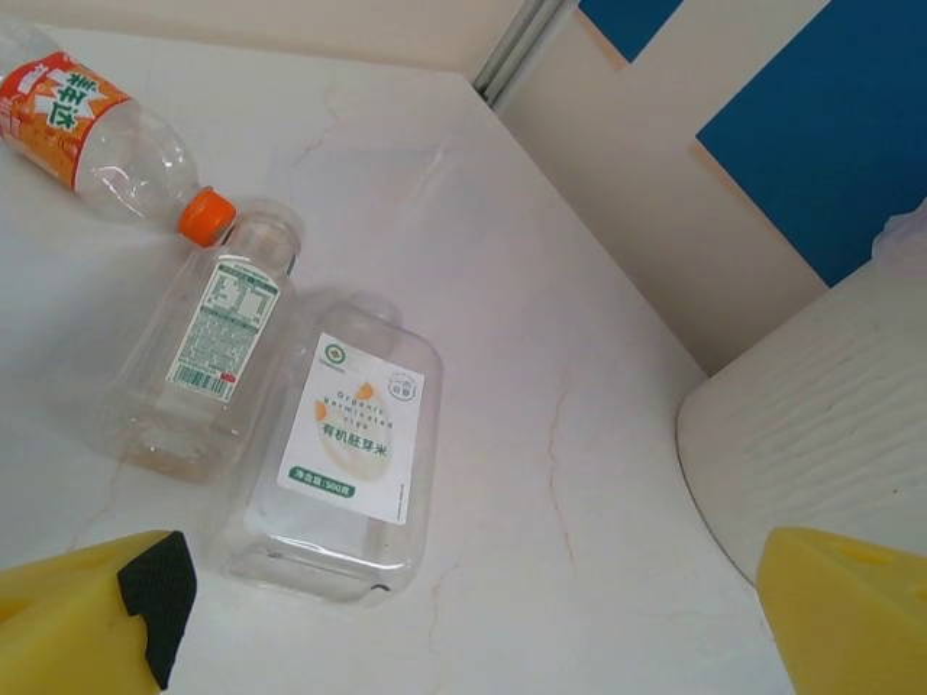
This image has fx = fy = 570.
What side-to-side motion aligns the claw with the orange-label bottle near [52, 100]?
a: 8.0 in to the left b: 8.0 in to the right
Answer: a
Is the white label near [349, 452] positioned less than 10 in from the arm's fingertips?
a: No b: Yes
Answer: b
How should the TCP move vertically in its camera image, up or down, to point straight at the orange-label bottle near [52, 100]?
a: down b: up
Answer: b
How far should the end effector advance along its axis to be level with the orange-label bottle near [52, 100]?
a: 14.5 in b: 9.0 in
Answer: b
